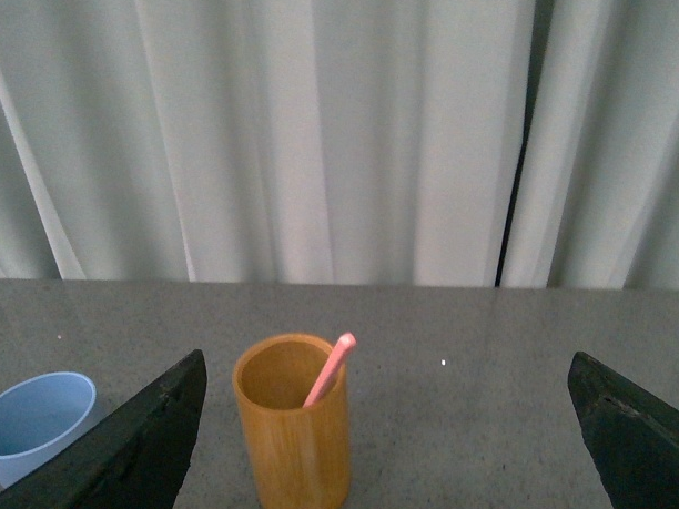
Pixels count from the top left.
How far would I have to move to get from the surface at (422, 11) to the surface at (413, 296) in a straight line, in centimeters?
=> 33.6 centimeters
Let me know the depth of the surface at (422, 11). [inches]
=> 19.8 inches
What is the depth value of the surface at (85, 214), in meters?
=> 0.628 meters
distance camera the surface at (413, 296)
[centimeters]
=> 56.6 centimeters
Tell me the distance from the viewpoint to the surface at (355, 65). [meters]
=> 0.522 meters
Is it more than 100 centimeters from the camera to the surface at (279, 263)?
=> No
